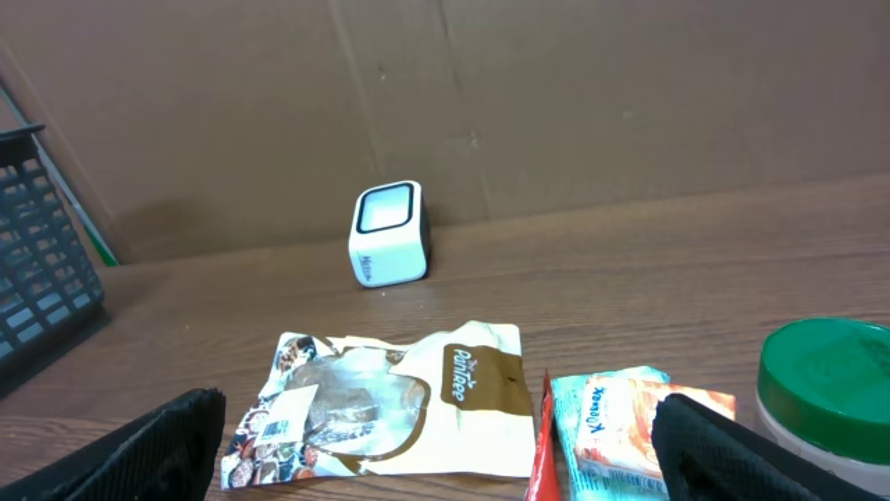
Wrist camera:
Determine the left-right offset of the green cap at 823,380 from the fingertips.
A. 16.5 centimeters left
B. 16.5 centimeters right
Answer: B.
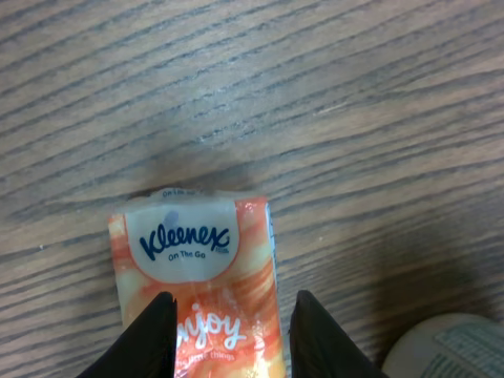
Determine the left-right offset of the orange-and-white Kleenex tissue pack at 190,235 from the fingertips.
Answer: 1.1 centimeters left
